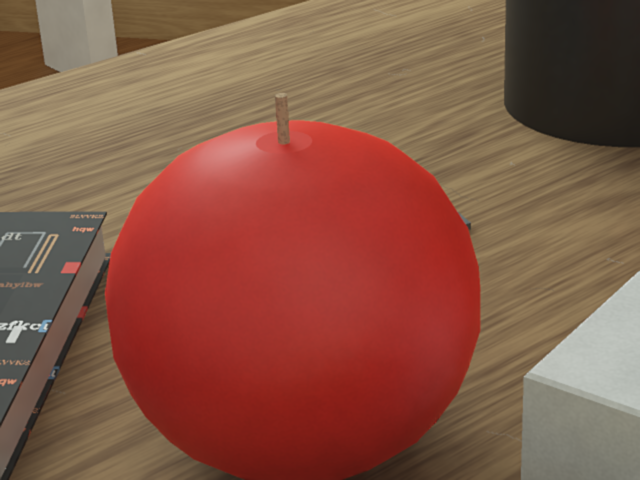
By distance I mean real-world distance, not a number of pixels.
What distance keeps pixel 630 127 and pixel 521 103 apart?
0.133 feet

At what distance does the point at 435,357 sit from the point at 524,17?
21.3cm

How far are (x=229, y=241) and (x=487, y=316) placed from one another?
117mm

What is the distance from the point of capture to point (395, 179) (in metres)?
0.268

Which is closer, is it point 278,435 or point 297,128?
point 278,435

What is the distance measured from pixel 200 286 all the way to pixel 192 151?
40 mm

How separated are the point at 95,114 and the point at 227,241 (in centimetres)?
25.1

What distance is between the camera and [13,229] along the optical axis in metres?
0.377

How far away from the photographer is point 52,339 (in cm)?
33.7

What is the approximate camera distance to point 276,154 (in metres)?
0.267

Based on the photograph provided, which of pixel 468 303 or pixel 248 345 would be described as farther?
pixel 468 303

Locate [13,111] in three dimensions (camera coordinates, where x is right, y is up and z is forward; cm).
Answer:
(-11.4, 4.8, 49.8)

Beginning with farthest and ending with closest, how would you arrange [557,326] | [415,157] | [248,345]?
[415,157], [557,326], [248,345]

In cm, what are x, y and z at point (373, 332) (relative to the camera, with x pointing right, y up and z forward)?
(1.0, -1.8, 25.3)

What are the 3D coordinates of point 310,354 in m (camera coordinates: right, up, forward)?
(-0.002, -0.021, 0.250)

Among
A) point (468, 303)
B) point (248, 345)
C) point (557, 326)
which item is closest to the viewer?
point (248, 345)

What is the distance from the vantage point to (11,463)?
30.2 cm

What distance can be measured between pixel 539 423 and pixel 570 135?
22.2cm

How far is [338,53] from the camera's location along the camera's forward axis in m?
0.538

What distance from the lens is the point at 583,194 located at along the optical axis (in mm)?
413

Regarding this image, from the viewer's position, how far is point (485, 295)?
361mm

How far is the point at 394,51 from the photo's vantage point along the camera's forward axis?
53.7 centimetres
